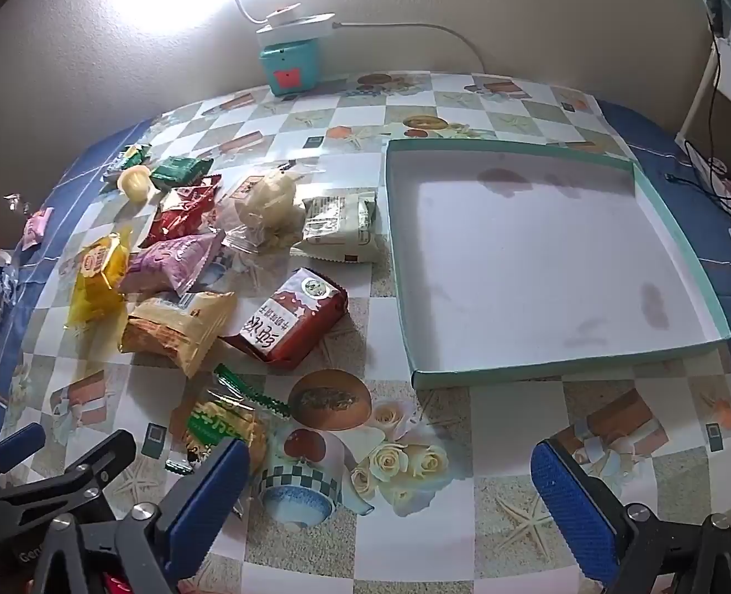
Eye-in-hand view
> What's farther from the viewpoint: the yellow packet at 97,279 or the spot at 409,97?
spot at 409,97
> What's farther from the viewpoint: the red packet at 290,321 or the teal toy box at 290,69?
teal toy box
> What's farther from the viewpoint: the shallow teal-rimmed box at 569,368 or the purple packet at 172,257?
purple packet
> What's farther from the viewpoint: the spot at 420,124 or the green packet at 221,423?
spot at 420,124
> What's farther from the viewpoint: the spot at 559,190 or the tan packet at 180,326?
spot at 559,190
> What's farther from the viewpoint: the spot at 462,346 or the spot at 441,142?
spot at 441,142
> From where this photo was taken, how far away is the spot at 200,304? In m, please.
0.21
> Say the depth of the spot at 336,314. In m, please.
0.22
